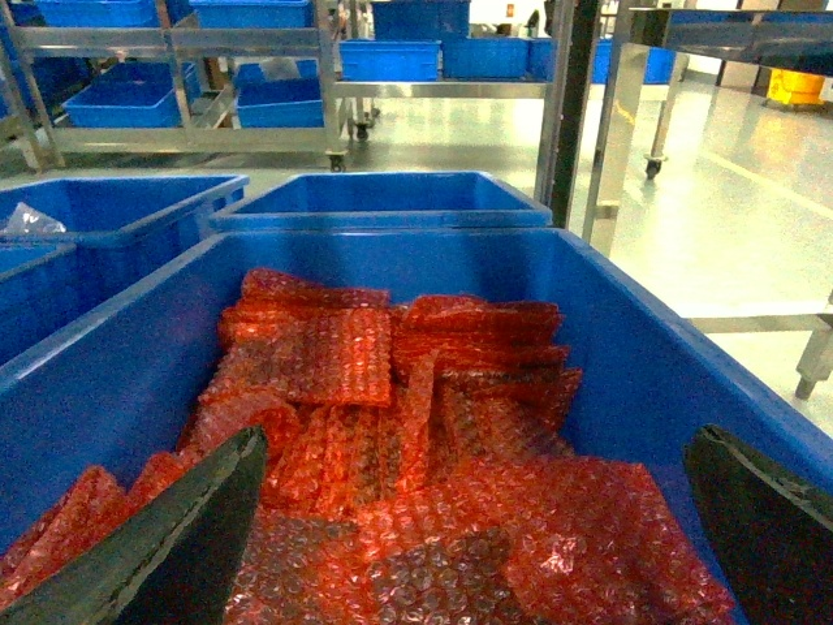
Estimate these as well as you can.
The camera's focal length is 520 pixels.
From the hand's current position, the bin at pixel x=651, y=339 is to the right.
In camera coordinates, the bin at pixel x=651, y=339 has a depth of 31 cm.
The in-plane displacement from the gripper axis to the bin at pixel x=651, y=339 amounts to 12 cm to the right and 9 cm down.
